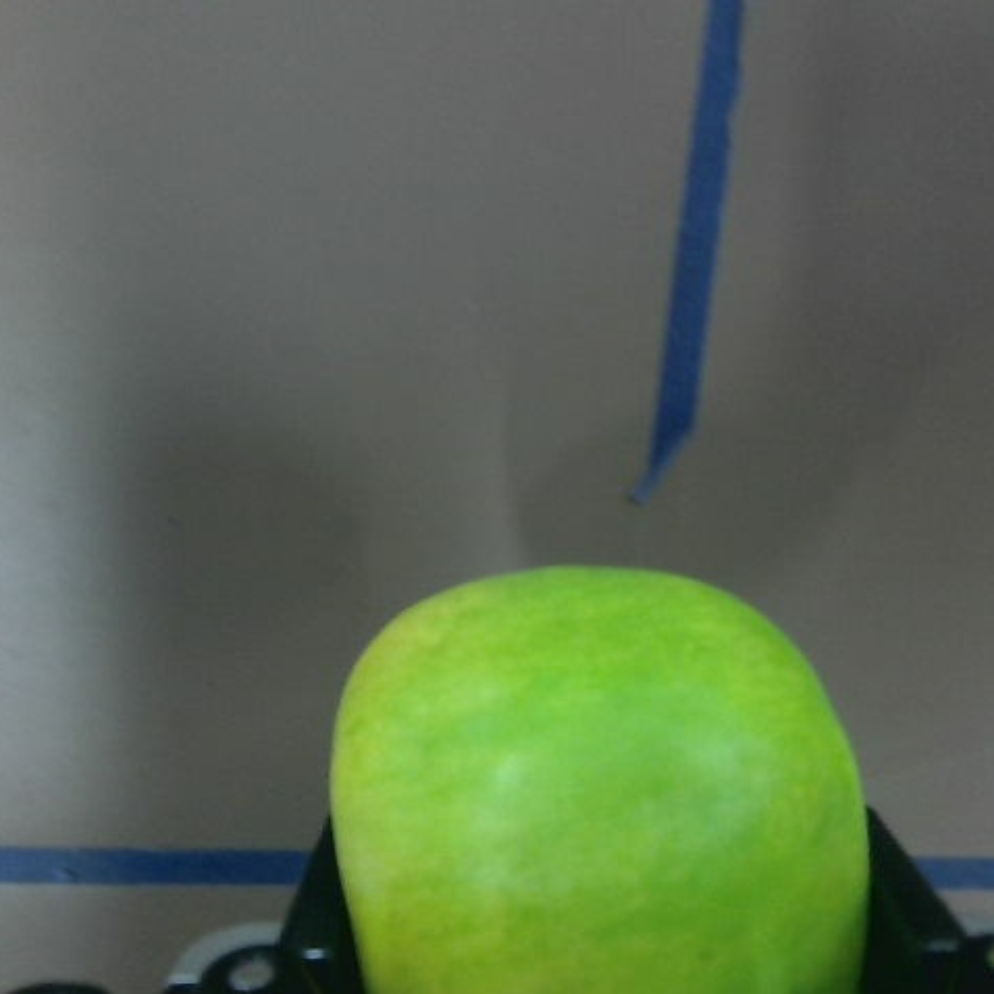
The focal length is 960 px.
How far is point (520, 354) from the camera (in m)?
0.225
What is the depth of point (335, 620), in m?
0.233
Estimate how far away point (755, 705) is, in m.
0.150
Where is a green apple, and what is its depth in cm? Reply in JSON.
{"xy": [597, 795], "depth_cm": 13.9}
